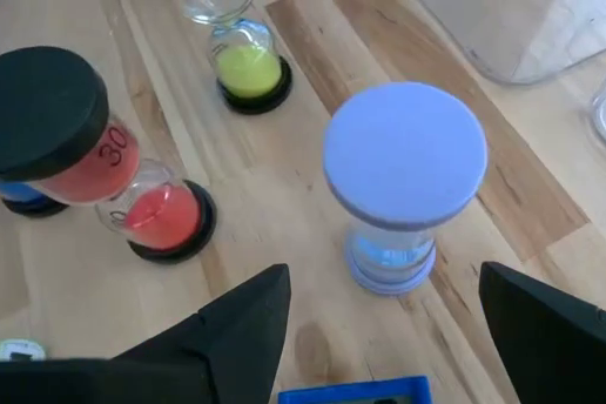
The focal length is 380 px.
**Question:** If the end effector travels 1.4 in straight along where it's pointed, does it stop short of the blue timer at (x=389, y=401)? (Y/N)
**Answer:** N

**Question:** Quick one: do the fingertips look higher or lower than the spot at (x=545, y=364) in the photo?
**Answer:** The fingertips are higher in the photo.

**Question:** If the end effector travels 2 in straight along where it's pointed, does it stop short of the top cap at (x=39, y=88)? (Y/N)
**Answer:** N

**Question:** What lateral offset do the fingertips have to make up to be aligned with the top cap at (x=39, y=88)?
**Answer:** About 107 mm left.

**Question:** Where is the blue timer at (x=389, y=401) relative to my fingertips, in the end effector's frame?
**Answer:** It's 3 mm right, 72 mm down and 22 mm forward in the gripper's frame.

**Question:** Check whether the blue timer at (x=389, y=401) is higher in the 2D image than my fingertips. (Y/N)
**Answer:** N.

